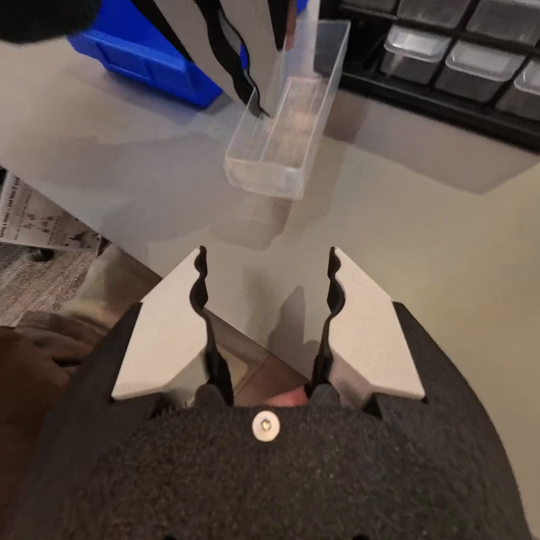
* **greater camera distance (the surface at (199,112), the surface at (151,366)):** the surface at (199,112)
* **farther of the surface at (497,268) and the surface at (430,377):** the surface at (497,268)
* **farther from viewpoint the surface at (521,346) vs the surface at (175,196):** the surface at (175,196)
